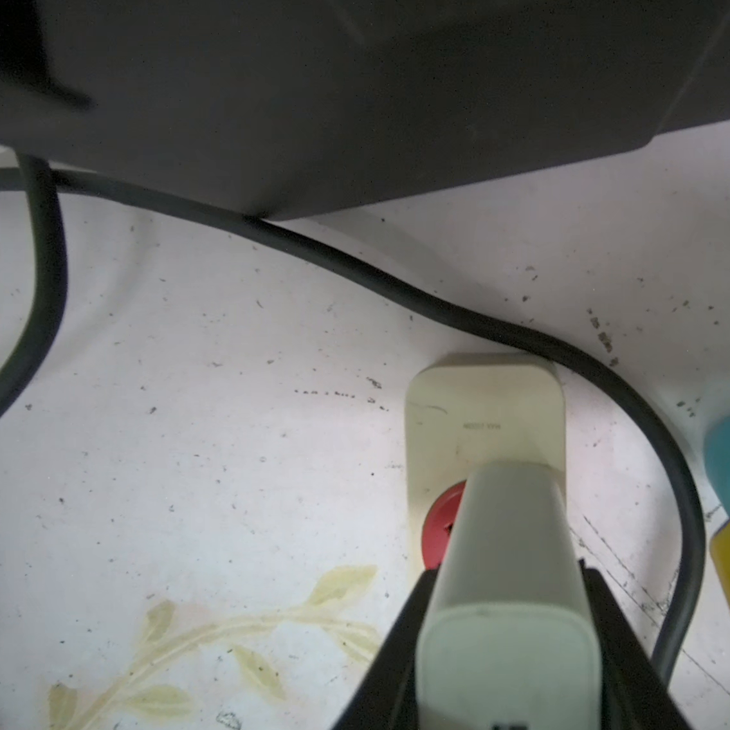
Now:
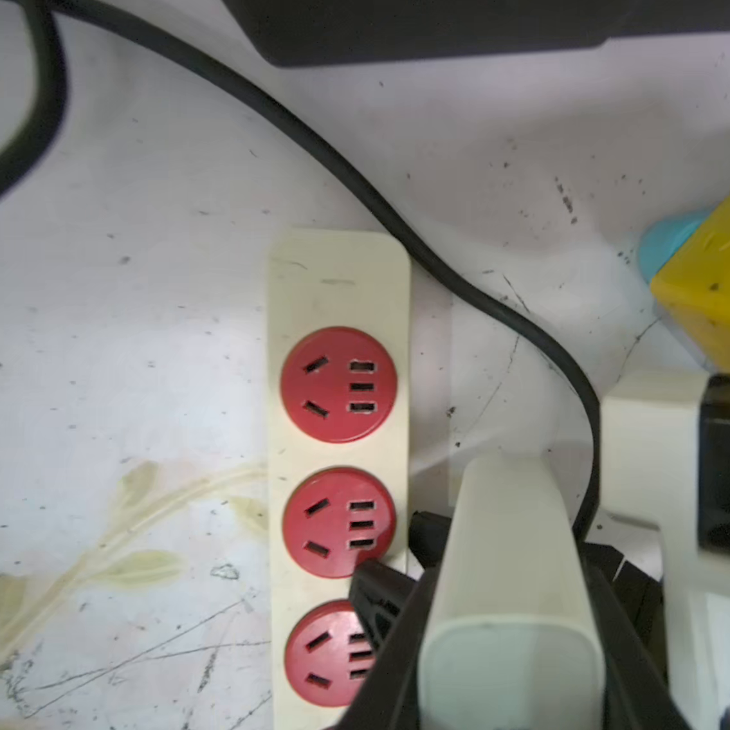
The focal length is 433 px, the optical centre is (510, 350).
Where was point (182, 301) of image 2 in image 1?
[197, 450]
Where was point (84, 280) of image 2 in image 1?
[122, 428]
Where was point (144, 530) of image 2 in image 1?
[163, 665]
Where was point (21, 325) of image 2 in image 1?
[77, 466]
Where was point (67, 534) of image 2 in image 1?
[105, 658]
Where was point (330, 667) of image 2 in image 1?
out of view
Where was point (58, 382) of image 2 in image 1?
[102, 519]
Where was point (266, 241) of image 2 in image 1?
[270, 392]
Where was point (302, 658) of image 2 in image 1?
out of view
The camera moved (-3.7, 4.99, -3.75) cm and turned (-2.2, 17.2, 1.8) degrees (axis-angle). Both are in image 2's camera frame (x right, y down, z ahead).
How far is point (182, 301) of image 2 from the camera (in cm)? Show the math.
Same point in image 1: (197, 450)
Lens distortion: small
Without the rotation = (197, 450) rotated by (2.2, -17.2, -1.8) degrees = (-55, 479)
Disparity in x = -55 - 182 = -237 px
Pixels from centre = -55 - 510 = -565 px
Depth = (focal length · move right - pixels from centre · move ahead) / disparity = (433 · (-3.7) - (-565) · (-3.75)) / (-237) = (-1602.1 - 2118.75) / (-237) = -3720.85 / (-237) = 15.7 cm
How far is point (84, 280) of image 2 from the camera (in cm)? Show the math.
Same point in image 1: (122, 428)
Lens distortion: small
Without the rotation = (122, 428) rotated by (2.2, -17.2, -1.8) degrees = (-202, 461)
Disparity in x = -202 - 84 = -286 px
Pixels from centre = -202 - 510 = -712 px
Depth = (focal length · move right - pixels from centre · move ahead) / disparity = (433 · (-3.7) - (-712) · (-3.75)) / (-286) = (-1602.1 - 2670) / (-286) = -4272.1 / (-286) = 14.9 cm
